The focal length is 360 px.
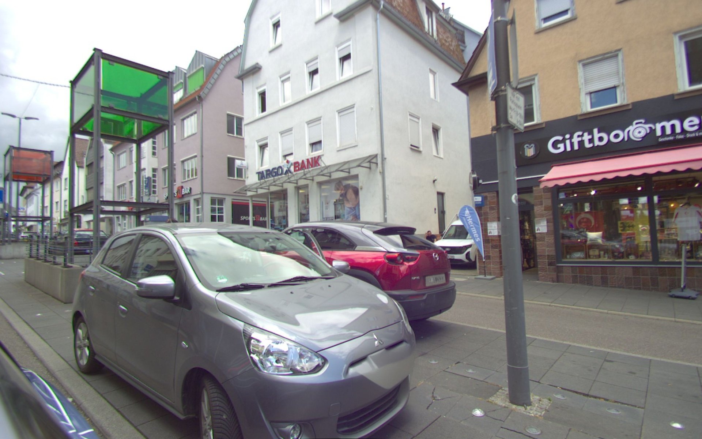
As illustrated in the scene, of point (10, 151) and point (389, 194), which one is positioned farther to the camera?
point (10, 151)

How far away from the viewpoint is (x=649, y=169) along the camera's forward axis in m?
7.59

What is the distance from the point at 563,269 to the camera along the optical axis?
10.3 m

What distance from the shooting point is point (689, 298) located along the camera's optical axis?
315 inches

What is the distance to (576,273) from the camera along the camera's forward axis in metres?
10.1

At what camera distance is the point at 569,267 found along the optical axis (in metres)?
10.2

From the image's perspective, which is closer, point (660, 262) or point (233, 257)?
point (233, 257)

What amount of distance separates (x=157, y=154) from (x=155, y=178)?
451 cm

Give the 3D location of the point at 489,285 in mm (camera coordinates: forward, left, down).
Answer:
(10064, -3967, 1789)

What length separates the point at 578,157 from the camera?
1007 cm

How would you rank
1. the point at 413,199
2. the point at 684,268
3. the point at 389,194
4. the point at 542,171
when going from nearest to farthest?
the point at 684,268 → the point at 542,171 → the point at 389,194 → the point at 413,199

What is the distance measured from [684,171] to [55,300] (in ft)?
46.7

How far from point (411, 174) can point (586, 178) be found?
27.7ft

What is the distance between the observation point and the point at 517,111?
3.00 m

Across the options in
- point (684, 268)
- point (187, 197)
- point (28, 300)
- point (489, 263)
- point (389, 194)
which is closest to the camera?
point (28, 300)

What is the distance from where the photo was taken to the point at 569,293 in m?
8.81

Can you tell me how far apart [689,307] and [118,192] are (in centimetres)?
4057

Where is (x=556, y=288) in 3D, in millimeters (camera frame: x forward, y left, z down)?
(9500, -5492, 1772)

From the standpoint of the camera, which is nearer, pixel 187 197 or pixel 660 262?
pixel 660 262

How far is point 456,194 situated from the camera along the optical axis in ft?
64.7

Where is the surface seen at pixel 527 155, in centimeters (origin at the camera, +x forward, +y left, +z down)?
(1081, -539, -181)

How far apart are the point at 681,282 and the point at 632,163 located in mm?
3013

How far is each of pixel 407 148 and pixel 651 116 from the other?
8.70 metres
